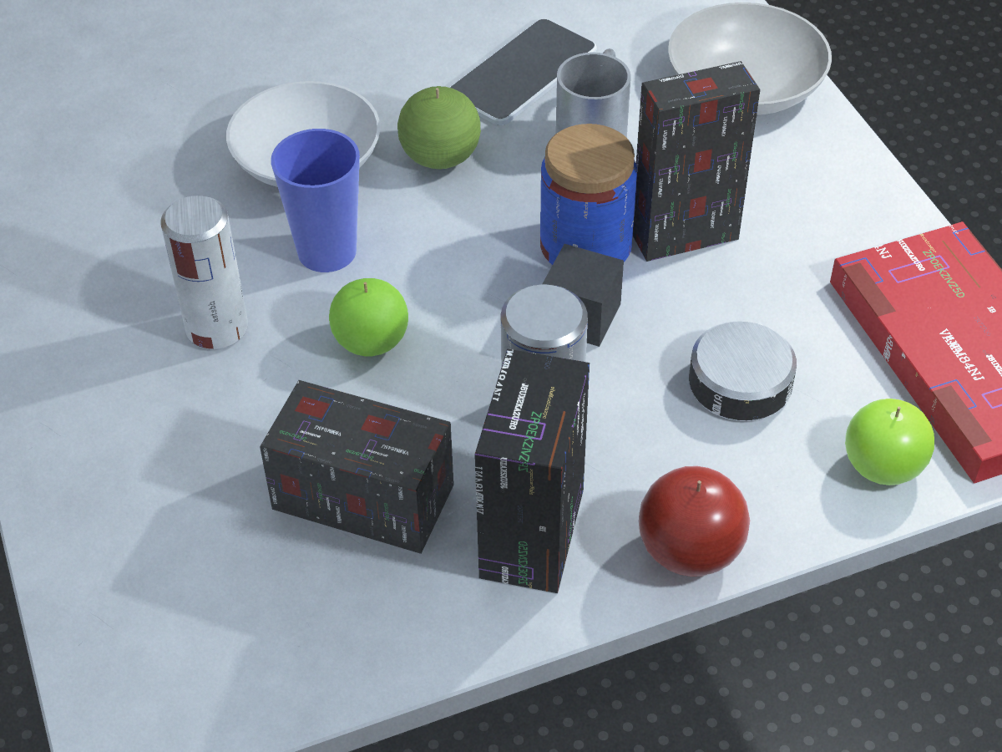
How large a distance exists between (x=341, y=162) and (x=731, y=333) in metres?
0.37

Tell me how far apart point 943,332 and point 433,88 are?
1.661 feet

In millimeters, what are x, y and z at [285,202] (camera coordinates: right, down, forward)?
(-182, -146, 1363)

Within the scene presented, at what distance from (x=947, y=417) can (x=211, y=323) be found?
599 mm

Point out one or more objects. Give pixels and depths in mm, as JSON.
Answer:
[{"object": "box", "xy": [693, 159], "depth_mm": 1348}, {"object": "mug", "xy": [593, 83], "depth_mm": 1512}]

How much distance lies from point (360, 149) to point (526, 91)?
7.05 inches

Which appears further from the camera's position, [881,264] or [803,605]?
[803,605]

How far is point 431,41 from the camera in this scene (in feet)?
5.36

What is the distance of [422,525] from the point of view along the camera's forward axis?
47.51 inches

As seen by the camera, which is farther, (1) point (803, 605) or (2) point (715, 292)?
(1) point (803, 605)

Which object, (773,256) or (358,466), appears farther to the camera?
(773,256)

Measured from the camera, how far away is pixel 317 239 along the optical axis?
4.540 ft

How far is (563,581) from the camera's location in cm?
120.7

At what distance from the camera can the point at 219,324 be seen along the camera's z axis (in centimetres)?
133.5

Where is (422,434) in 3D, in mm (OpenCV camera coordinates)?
(-59, 44, 1197)

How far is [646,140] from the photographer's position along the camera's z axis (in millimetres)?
1344

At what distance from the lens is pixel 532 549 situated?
116.3 centimetres

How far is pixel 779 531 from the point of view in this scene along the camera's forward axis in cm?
123.5
